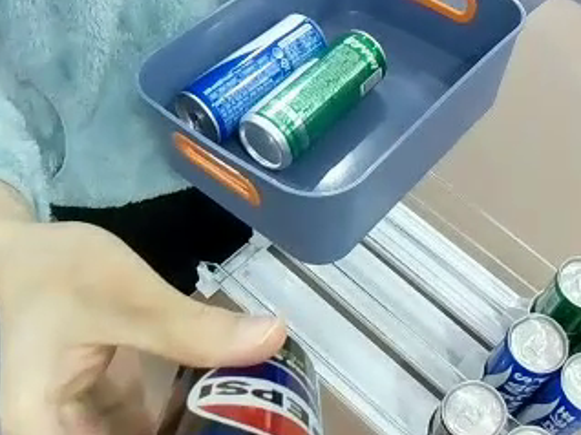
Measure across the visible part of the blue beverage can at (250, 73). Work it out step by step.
Real span ≈ 4.5 cm
Edges: (232, 53), (269, 94)
Span in the image = √((269 - 232)² + (94 - 53)²) = 55 px
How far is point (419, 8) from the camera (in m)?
0.556
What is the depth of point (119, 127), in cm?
57.5
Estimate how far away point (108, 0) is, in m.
0.491
